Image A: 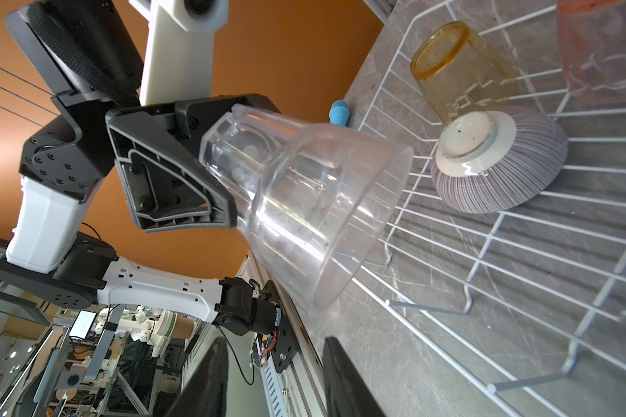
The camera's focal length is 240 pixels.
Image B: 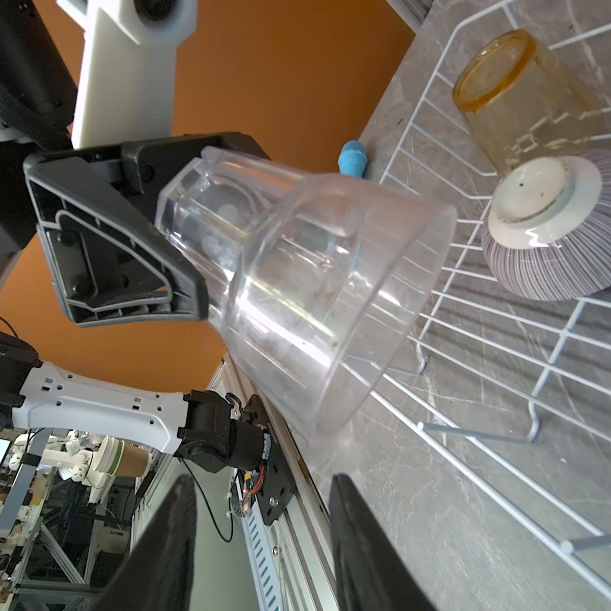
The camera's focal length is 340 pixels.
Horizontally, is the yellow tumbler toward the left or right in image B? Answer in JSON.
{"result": "right"}

